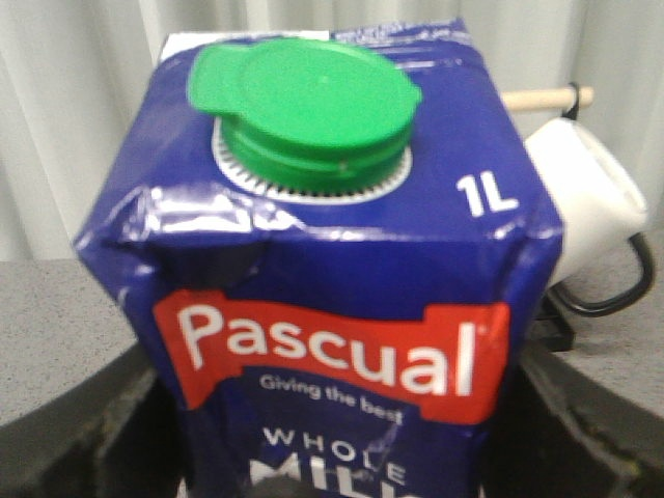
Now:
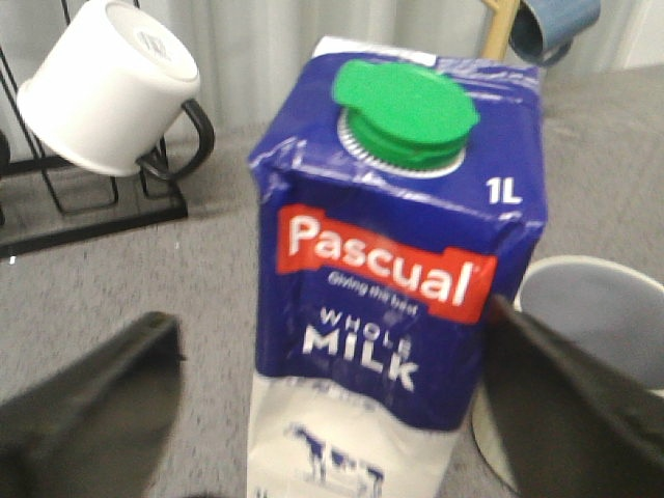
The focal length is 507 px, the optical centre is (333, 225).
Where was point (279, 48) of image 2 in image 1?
[645, 158]
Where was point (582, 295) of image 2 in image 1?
out of view
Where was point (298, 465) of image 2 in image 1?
out of view
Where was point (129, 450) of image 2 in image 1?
on the gripper
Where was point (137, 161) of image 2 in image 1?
hidden
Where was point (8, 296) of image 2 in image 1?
hidden
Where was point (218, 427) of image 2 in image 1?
out of view
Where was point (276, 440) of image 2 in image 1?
out of view
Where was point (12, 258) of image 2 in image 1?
hidden
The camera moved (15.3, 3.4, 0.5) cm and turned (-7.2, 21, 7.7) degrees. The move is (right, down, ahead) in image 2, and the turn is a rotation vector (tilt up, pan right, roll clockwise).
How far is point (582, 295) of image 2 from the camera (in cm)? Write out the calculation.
In image 1: out of view, so can't triangulate
Estimated depth: about 24.6 cm
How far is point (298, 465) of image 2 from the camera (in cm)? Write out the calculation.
In image 1: out of view, so can't triangulate
Estimated depth: about 18.3 cm
